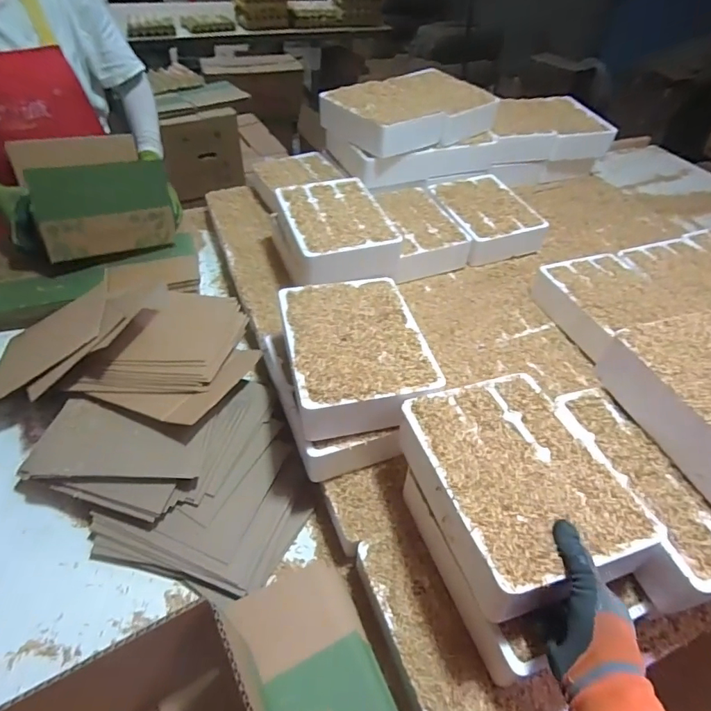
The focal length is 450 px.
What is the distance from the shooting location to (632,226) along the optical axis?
1.231 metres

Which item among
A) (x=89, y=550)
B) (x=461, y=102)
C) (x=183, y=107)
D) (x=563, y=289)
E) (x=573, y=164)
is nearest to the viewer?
(x=89, y=550)

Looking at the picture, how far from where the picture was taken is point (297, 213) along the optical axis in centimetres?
87.8

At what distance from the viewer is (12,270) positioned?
99.1 cm

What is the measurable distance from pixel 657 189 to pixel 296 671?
186.9 cm

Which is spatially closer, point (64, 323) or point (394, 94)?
point (64, 323)

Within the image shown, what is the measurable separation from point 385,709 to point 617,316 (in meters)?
0.713

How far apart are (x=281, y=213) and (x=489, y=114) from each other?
0.678 m

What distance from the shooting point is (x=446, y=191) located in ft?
3.690

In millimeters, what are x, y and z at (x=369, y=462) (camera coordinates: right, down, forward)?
(21, 157, 664)

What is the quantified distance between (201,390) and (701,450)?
0.629 meters

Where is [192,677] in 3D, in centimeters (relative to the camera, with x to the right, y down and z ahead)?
(-17.1, 33.8, 47.5)

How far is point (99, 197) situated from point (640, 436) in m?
1.025

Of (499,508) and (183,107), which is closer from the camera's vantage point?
(499,508)

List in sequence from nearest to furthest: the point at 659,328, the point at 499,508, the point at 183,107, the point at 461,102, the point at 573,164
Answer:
the point at 499,508 → the point at 659,328 → the point at 461,102 → the point at 573,164 → the point at 183,107

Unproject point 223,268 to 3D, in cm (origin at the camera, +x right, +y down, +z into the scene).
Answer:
(-31.9, -21.0, 109.2)

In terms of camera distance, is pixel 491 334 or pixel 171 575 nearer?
pixel 171 575

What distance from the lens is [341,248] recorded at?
2.663 feet

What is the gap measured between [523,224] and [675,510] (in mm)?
728

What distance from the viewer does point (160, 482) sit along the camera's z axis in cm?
63.4

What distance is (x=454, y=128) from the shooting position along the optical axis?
1131 millimetres

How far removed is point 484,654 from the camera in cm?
49.1

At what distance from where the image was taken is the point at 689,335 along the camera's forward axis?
55.8cm
